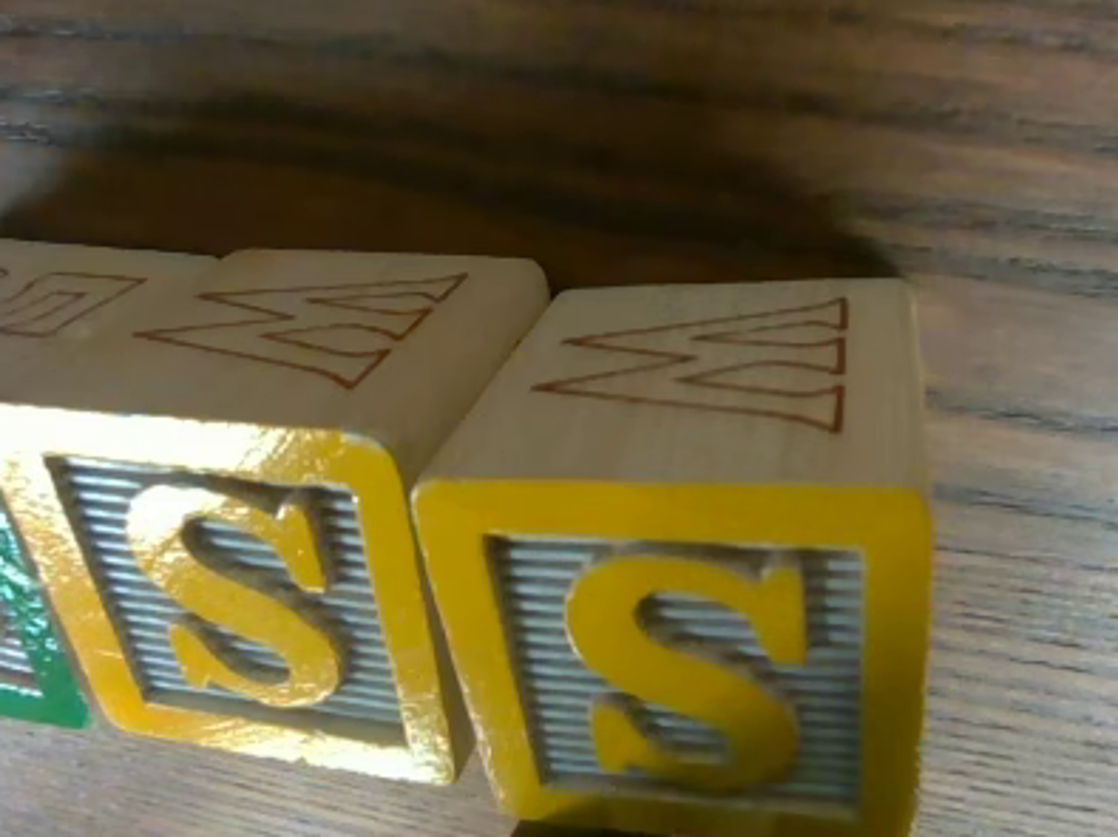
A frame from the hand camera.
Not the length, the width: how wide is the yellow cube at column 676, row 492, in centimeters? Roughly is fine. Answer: About 3 cm
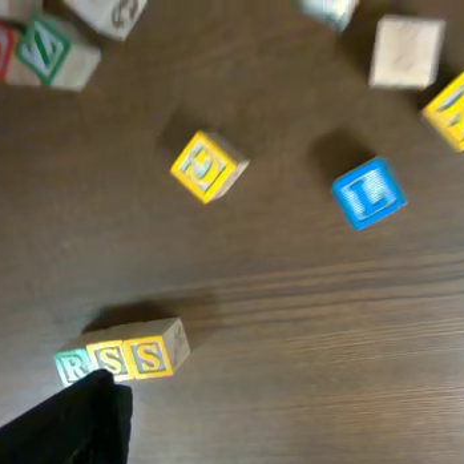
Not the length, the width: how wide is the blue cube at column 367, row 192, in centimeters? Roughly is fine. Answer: About 3 cm
